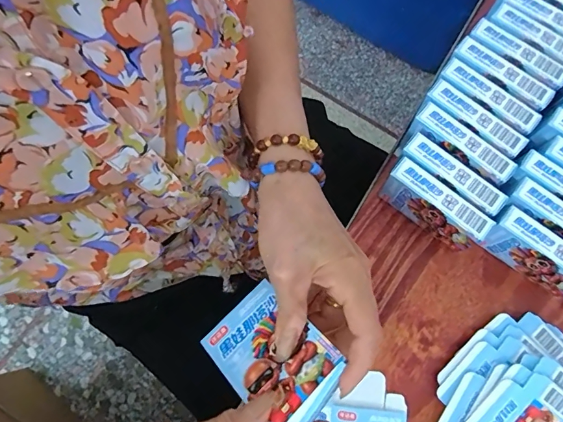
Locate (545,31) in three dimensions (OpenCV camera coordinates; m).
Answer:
(0.238, -0.162, 0.348)

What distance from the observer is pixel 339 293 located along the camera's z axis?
0.828 feet

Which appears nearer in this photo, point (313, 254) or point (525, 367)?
point (313, 254)

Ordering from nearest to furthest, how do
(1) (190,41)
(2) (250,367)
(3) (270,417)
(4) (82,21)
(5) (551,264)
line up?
1. (4) (82,21)
2. (1) (190,41)
3. (3) (270,417)
4. (2) (250,367)
5. (5) (551,264)

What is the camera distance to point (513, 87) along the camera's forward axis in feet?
1.110

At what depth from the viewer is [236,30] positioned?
0.241 m

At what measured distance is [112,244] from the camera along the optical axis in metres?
0.259

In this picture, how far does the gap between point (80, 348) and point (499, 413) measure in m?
0.963

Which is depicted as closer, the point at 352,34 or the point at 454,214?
the point at 454,214

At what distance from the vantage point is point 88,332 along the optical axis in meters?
1.017

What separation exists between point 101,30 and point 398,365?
1.099 ft

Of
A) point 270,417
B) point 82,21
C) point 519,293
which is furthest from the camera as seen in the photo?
point 519,293

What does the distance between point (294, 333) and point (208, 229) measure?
15.4cm

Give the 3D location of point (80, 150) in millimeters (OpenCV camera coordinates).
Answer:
(-104, -31, 221)

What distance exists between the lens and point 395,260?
0.382 meters

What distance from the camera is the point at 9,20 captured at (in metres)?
0.171

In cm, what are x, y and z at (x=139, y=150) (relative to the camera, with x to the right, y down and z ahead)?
(-8.0, -3.5, 23.9)

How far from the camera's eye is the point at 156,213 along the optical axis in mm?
300

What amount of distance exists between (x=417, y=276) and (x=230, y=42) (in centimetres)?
26.0

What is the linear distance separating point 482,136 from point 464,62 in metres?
0.070

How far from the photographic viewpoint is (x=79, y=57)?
0.195 meters

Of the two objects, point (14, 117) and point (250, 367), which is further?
point (250, 367)

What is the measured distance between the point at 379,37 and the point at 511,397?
3.341 ft
